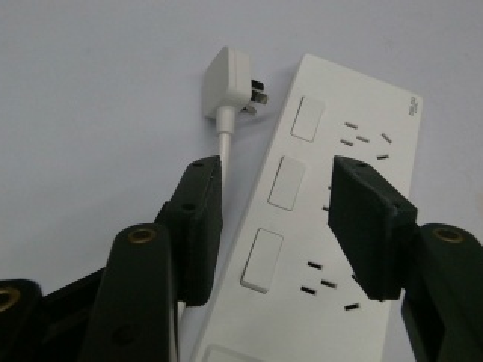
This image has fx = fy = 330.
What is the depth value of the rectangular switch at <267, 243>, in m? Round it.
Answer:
0.16
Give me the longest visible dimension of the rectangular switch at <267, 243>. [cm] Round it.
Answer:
3
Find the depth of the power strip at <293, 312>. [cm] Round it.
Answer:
15
